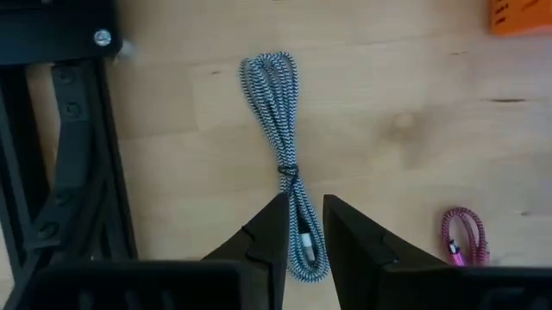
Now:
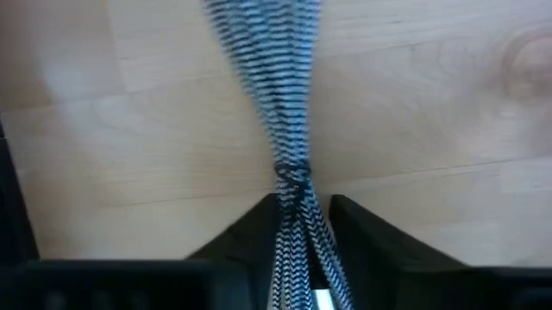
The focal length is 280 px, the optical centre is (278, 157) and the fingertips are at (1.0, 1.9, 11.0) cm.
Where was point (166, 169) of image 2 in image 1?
[215, 174]
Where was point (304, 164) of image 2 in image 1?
[295, 166]
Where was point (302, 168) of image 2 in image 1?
[294, 168]
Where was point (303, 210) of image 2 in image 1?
[295, 190]
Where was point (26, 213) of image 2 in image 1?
[128, 200]
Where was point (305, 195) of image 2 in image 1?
[296, 182]
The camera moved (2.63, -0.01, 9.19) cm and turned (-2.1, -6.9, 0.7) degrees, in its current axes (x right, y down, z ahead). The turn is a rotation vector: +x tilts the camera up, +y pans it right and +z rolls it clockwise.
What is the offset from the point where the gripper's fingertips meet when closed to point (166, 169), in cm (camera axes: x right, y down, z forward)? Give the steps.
Same point in image 1: (215, 174)
Lens distortion: small
Corrected for the turn = (215, 174) rotated by (2.1, 6.9, -0.7) degrees = (250, 164)
Disparity in x = 250 - 166 = 84 px
Pixels from centre = 250 - 278 = -28 px
Depth = (focal length × move right - pixels from centre × move ahead) / disparity = (280 × 2.63 - (-28) × 9.19) / 84 = (736.4 - (-257.32)) / 84 = 993.72 / 84 = 11.8 cm
Right of the camera = (x - centre x) × depth / focal length = (166 - 278) × 11.8 / 280 = -4.7 cm
Down from the camera = (y - centre y) × depth / focal length = (169 - 157) × 11.8 / 280 = 0.5 cm
From the fingertips = (right, down, depth) - fingertips = (-4.7, 0.5, 11.8) - (1.0, 1.9, 11.0) = (-5.7, -1.4, 0.8) cm
Between the fingers? no
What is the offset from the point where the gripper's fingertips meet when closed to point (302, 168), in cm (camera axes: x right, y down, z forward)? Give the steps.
Same point in image 1: (294, 168)
Lens distortion: small
Corrected for the turn = (294, 168) rotated by (2.1, 6.9, -0.7) degrees = (328, 157)
Disparity in x = 328 - 302 = 26 px
Pixels from centre = 328 - 278 = 50 px
Depth = (focal length × move right - pixels from centre × move ahead) / disparity = (280 × 2.63 - 50 × 9.19) / 26 = (736.4 - 459.5) / 26 = 276.9 / 26 = 10.6 cm
Right of the camera = (x - centre x) × depth / focal length = (302 - 278) × 10.6 / 280 = 0.9 cm
Down from the camera = (y - centre y) × depth / focal length = (168 - 157) × 10.6 / 280 = 0.4 cm
From the fingertips = (right, down, depth) - fingertips = (0.9, 0.4, 10.6) - (1.0, 1.9, 11.0) = (-0.1, -1.5, -0.4) cm
Between the fingers? maybe
